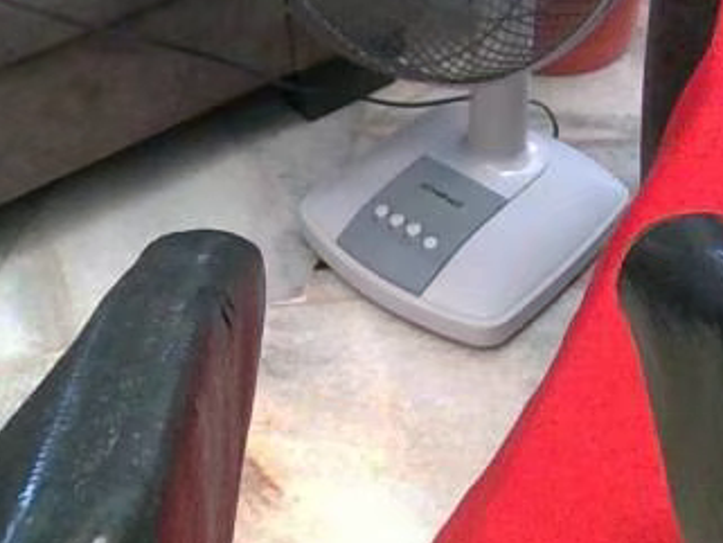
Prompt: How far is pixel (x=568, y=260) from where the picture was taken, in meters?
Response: 0.760 meters

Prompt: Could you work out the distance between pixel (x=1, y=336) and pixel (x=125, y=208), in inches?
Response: 6.7 inches

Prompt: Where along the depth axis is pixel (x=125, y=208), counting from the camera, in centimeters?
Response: 88.9 centimeters

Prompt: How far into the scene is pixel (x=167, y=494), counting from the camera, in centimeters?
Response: 6.2 centimeters

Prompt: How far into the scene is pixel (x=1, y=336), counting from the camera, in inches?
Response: 31.3 inches

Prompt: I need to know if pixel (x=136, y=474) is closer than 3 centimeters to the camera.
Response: no

